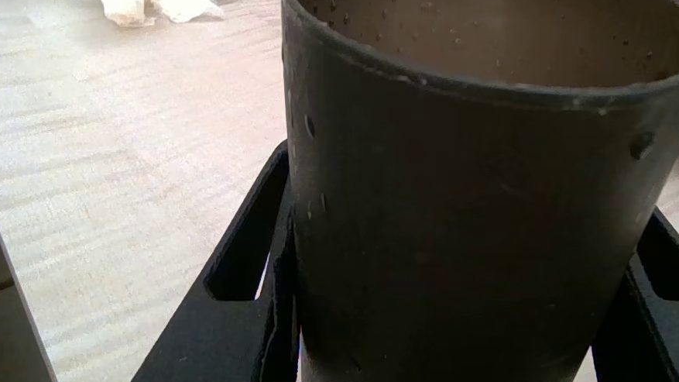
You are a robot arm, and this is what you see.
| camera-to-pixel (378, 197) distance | 6.4 cm |
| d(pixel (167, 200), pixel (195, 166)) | 2.4 cm |
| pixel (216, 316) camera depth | 7.5 cm |
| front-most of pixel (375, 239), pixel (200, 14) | Pixel (375, 239) |
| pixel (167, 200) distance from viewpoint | 22.1 cm |
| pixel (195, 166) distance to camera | 23.9 cm |
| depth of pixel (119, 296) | 18.1 cm |
